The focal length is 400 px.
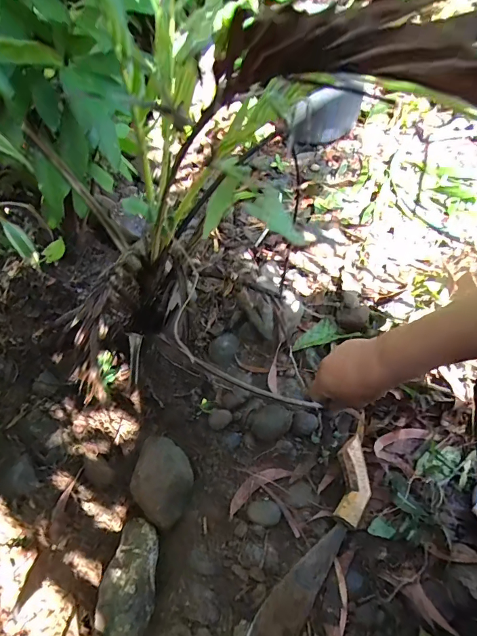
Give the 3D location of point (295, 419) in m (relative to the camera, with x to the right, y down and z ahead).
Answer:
(0.088, 0.158, 0.622)

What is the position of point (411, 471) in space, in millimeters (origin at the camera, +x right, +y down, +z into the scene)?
(243, 216, 561)

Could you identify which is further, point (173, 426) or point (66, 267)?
point (66, 267)

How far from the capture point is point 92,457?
551 millimetres

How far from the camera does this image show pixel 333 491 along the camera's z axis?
0.57 meters

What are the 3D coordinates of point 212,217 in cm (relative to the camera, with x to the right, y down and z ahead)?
(-5.9, -22.7, 90.4)

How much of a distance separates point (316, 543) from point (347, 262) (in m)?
0.53

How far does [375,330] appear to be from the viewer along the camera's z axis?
68.3 centimetres

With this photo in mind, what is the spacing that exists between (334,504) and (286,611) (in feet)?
0.49

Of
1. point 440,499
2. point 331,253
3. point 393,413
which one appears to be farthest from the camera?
point 331,253

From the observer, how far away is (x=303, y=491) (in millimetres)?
568

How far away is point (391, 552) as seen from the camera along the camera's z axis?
514 millimetres

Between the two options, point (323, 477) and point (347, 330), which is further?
point (347, 330)

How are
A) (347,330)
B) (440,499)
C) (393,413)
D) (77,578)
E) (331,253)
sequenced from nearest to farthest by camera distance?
(77,578)
(440,499)
(393,413)
(347,330)
(331,253)

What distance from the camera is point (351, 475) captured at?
55.1 centimetres

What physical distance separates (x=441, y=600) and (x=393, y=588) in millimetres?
52

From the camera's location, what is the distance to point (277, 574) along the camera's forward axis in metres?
0.50

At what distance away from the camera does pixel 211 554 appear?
0.50 m

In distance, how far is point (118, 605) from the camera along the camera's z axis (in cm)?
41.6

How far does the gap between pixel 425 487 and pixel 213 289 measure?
1.568ft

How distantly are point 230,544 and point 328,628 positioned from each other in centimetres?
14.4

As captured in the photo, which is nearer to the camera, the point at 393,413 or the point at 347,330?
the point at 393,413

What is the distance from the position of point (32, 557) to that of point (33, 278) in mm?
430
